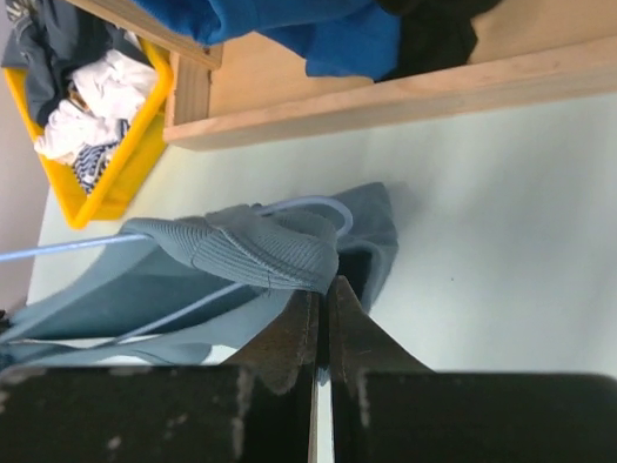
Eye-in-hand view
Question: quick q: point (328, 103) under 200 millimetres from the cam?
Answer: No.

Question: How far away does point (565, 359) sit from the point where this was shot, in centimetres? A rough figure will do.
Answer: Point (565, 359) sits about 30 centimetres away.

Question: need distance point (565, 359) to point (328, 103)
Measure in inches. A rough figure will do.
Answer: The distance is about 10 inches.

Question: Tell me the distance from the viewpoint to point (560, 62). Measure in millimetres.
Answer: Close to 275 millimetres.

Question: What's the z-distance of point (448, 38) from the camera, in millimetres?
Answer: Approximately 350 millimetres.

